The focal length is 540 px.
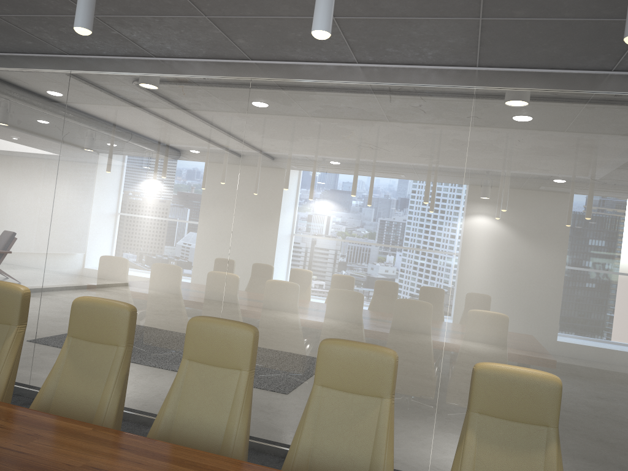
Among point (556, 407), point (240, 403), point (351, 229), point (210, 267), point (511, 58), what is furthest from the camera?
point (210, 267)

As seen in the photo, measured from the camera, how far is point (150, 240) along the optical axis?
5.23m

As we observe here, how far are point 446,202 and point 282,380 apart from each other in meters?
2.10

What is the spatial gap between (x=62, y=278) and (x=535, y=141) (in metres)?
4.60

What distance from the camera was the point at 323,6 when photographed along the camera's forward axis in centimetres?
189

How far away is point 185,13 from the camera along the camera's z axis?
4.09 meters

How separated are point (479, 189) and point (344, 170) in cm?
114

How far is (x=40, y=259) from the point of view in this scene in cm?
556

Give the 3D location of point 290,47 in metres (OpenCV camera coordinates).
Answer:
(-0.20, -1.57, 4.54)

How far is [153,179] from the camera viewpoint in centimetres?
526

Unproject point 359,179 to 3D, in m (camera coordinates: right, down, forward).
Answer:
(0.40, -0.48, 4.72)

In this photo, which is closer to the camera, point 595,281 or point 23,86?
point 595,281

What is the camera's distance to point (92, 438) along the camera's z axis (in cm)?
247

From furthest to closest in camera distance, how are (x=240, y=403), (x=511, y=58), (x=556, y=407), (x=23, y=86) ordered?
(x=23, y=86)
(x=511, y=58)
(x=240, y=403)
(x=556, y=407)

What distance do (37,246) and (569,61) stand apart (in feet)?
17.0

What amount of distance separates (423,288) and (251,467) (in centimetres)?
253

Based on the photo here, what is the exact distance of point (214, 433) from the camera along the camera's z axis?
2.95 metres

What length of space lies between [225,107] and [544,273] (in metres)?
3.15

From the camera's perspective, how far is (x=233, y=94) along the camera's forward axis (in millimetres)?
5075

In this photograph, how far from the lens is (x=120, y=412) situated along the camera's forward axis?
10.4 ft

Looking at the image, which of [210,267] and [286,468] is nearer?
[286,468]

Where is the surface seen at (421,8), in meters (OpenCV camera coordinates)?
(0.70, -1.48, 3.54)

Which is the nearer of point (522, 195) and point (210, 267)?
point (522, 195)
